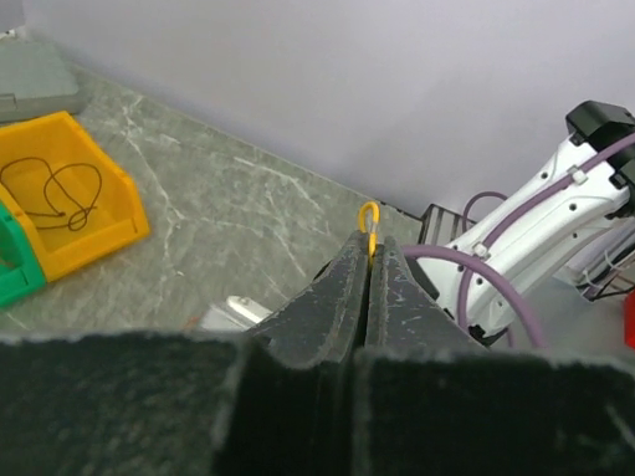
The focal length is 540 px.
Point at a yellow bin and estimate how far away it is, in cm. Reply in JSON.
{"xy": [65, 190], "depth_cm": 64.2}
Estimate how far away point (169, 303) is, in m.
0.620
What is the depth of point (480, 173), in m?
0.843
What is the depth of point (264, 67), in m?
0.800
